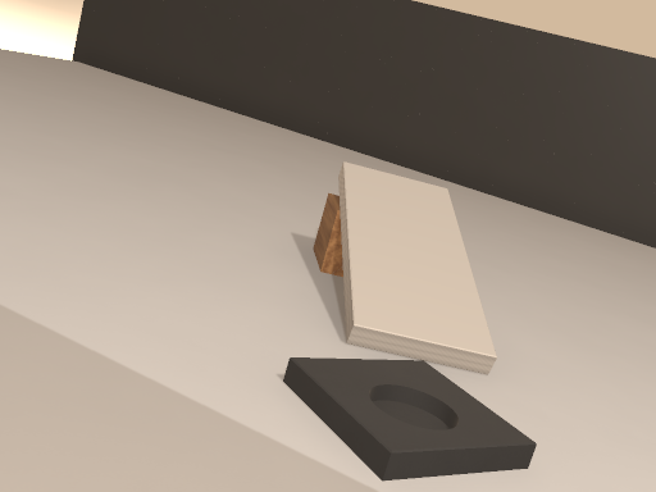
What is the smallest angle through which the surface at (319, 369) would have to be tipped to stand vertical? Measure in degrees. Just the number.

90

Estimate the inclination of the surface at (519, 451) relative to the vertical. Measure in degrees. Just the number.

1

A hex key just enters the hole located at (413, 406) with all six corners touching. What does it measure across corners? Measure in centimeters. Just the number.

3

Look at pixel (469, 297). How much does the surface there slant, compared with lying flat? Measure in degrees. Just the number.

18

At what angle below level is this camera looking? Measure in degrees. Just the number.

13

